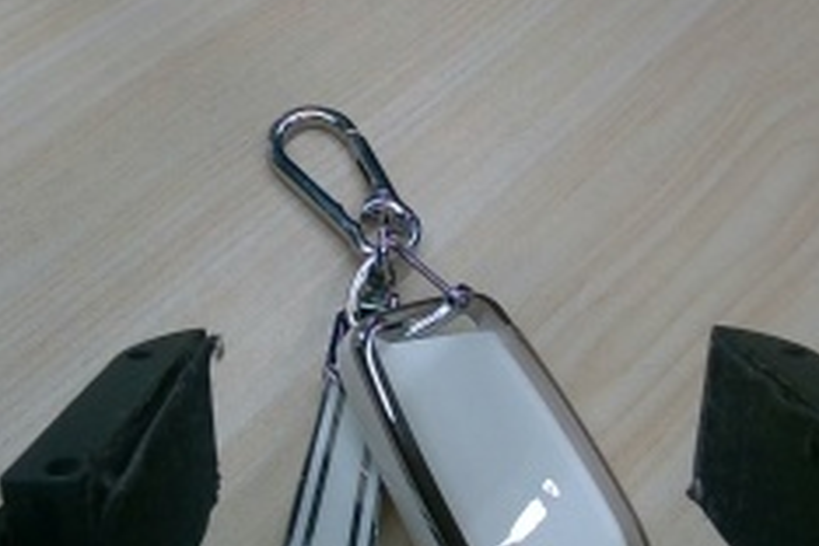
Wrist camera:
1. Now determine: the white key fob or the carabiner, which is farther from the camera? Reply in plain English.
The carabiner is deeper.
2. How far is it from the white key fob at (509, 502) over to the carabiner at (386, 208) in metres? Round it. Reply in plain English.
roughly 0.07 m
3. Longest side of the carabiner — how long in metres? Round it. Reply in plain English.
It's about 0.04 m long.
